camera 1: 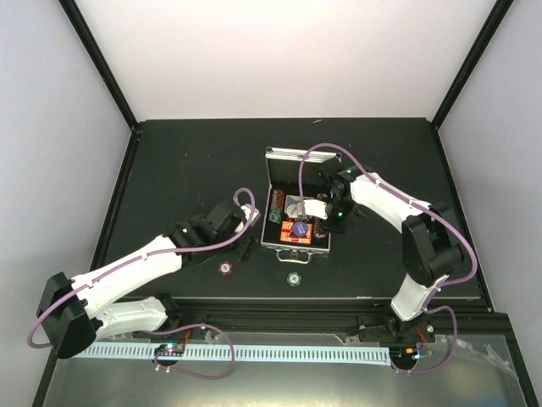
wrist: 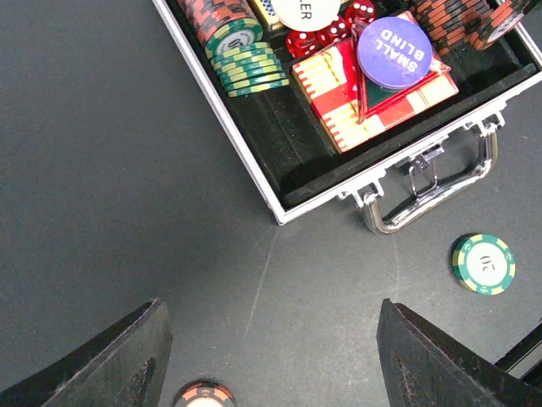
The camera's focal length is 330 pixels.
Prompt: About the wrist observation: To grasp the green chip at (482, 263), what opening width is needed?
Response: 4.2 centimeters

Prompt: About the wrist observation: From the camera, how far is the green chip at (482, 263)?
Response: 21.8 centimeters

